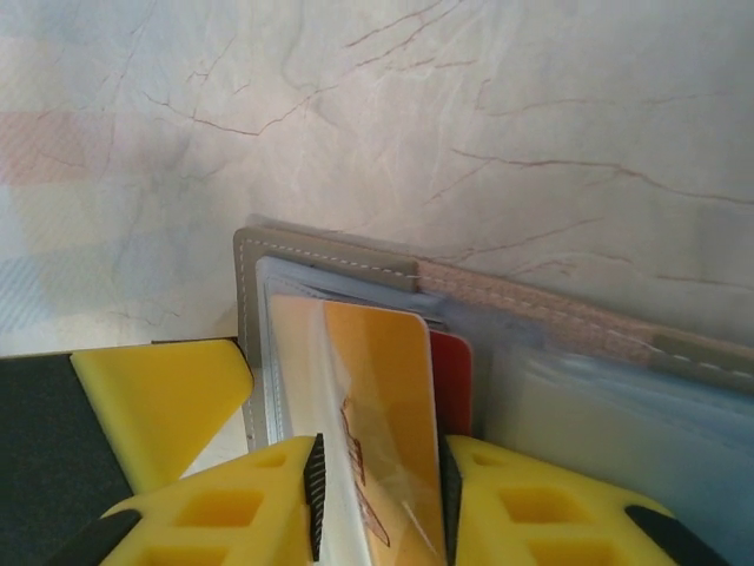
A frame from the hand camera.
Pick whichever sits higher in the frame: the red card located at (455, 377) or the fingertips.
The red card located at (455, 377).
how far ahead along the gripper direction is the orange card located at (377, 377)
0.5 centimeters forward.
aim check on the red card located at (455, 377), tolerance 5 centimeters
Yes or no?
Yes.
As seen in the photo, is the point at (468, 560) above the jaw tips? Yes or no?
No.
